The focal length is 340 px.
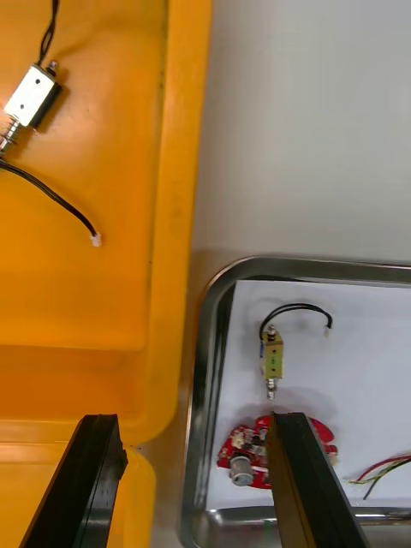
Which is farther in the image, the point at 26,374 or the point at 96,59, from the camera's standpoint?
the point at 26,374

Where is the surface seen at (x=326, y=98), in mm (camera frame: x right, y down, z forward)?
(78, -102, 202)

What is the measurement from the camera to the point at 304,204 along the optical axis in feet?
0.719

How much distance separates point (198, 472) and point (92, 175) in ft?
0.729

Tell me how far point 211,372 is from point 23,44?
0.226m

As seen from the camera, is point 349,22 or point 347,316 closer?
point 349,22

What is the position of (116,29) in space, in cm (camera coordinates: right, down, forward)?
(-4.4, -13.0, 18.2)

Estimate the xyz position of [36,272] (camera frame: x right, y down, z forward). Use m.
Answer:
(-0.104, 0.005, 0.217)

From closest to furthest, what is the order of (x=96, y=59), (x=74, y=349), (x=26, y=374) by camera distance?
1. (x=96, y=59)
2. (x=26, y=374)
3. (x=74, y=349)

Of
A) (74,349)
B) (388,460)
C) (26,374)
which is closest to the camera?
(26,374)

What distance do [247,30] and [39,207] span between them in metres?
0.160

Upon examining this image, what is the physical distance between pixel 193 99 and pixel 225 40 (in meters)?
0.082

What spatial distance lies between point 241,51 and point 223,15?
21mm

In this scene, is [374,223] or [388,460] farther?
[388,460]

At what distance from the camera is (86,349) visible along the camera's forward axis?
0.772 feet

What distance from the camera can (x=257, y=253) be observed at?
0.226 metres

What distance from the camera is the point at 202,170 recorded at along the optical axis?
0.209m

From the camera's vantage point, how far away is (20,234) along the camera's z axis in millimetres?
210

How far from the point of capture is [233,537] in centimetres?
27.5

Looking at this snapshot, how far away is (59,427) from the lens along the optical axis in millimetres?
177

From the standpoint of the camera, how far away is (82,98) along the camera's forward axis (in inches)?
7.50

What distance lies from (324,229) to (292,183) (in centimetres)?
3.8

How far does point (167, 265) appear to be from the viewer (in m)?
0.155
